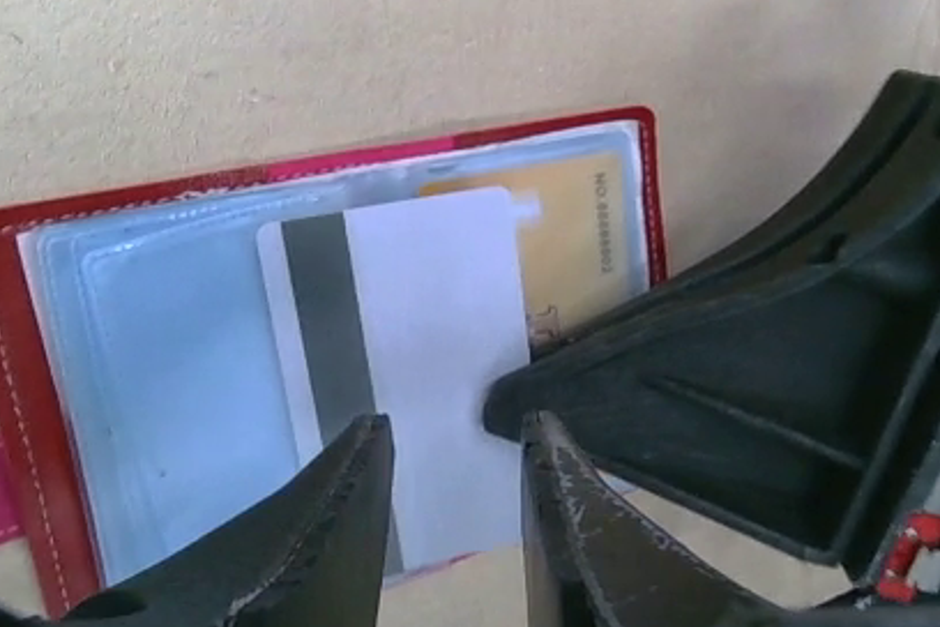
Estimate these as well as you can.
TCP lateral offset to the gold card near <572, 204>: 25mm to the right
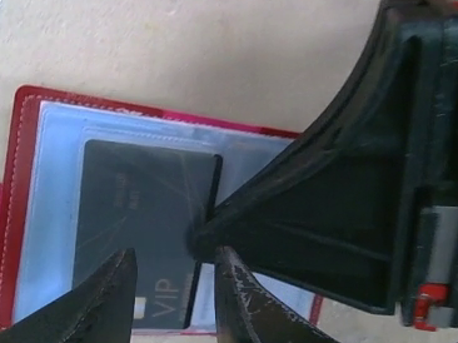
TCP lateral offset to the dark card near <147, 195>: 13mm to the left
